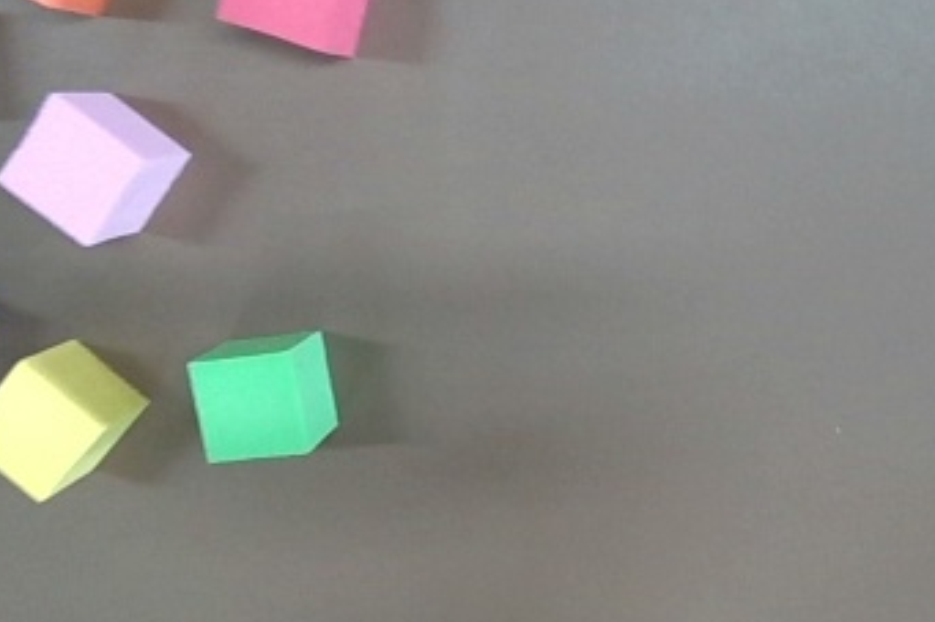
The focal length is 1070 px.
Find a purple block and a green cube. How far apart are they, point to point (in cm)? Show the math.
Purple block: pixel (89, 168), depth ≈ 57.4 cm
Green cube: pixel (267, 401), depth ≈ 60.1 cm
Offset in the image plane ≈ 15.6 cm
Depth offset = 60.1 - 57.4 = 2.7 cm
Straight-line distance = √(offset in the image plane² + depth offset²) = √(15.6² + 2.7²) = 15.8 cm
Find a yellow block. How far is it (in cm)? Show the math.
Pixel: (58, 415)
Opposite edges: (5, 475), (101, 362)
Size in the image = √((101 - 5)² + (475 - 362)²) = 148 px
Real size ≈ 8.3 cm
Depth = focal length · real size / size in the image = 1070 · 8.3 / 148 = 60.0 cm
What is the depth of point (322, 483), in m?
0.674
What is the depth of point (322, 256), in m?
0.643
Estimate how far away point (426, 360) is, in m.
0.655
